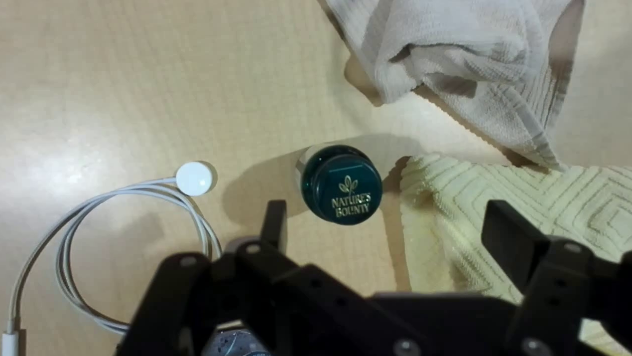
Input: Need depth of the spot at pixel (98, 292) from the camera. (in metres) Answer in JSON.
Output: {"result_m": 0.299}
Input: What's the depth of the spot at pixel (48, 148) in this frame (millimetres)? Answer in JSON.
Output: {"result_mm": 284}
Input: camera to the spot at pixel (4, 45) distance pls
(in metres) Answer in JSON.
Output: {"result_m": 0.273}
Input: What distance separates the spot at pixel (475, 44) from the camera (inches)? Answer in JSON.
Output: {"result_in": 10.1}
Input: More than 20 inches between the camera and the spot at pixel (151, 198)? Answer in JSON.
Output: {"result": false}
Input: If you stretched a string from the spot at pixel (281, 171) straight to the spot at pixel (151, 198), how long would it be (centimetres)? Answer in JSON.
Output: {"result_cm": 10.6}
